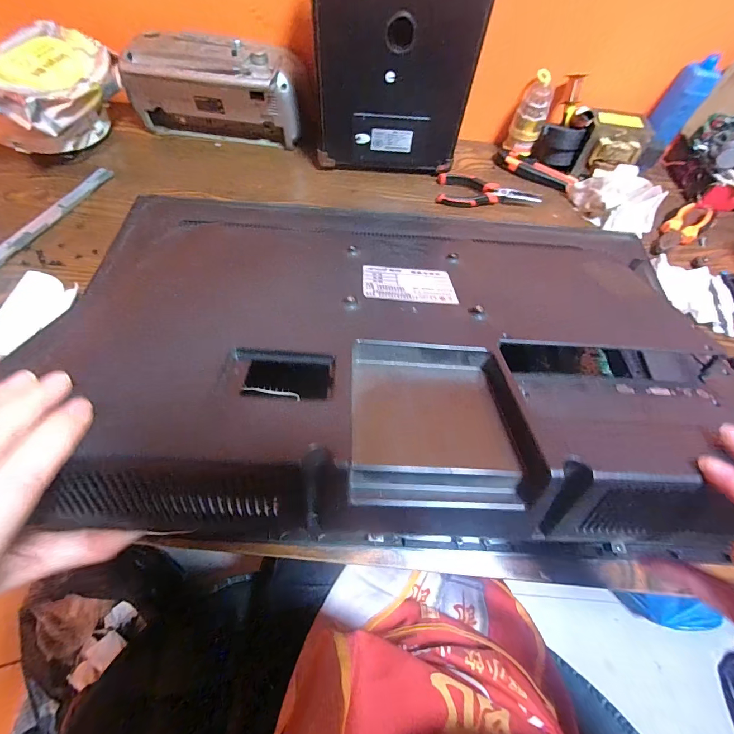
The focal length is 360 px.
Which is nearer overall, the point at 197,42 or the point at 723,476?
the point at 723,476

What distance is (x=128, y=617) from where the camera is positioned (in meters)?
0.70

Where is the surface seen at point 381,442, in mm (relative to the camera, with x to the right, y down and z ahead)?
(8, 42, 197)

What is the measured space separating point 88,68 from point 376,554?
71.2 cm

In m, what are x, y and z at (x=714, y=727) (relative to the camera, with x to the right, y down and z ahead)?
(0.728, 0.755, 0.745)

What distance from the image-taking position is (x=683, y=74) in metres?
0.52

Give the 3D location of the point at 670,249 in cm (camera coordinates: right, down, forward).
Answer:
(44.0, -17.1, 51.6)

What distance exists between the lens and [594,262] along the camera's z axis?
1.211 feet

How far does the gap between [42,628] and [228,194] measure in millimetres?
826

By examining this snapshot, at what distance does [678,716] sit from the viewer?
0.79m

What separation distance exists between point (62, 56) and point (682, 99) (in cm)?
86.8

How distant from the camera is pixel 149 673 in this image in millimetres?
470

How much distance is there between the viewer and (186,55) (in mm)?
486

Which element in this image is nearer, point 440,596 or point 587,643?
point 440,596

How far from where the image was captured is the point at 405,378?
0.24m

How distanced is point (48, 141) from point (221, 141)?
0.23 meters

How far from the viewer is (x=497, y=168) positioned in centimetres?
60.0

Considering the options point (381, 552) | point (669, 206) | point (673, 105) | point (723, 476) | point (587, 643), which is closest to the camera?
point (723, 476)

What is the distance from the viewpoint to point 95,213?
49.0 cm

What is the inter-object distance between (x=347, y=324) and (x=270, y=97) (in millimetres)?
459

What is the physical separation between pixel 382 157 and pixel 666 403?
489 millimetres

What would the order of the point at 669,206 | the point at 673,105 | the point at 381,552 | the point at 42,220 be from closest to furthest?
the point at 381,552
the point at 42,220
the point at 673,105
the point at 669,206
